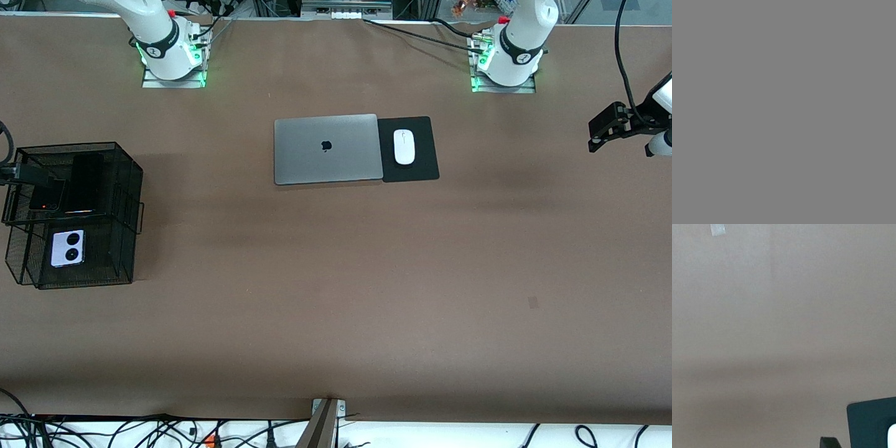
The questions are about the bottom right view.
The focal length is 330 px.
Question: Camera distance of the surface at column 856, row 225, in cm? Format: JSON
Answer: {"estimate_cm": 59.0}

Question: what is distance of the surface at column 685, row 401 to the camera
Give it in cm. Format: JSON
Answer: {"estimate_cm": 60.4}

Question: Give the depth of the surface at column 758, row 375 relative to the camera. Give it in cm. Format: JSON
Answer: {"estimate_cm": 61.1}

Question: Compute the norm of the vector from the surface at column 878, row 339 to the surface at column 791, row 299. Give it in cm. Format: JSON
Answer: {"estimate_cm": 17.8}

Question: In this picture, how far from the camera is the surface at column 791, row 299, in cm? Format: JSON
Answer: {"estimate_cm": 59.7}

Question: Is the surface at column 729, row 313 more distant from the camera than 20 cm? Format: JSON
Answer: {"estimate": true}

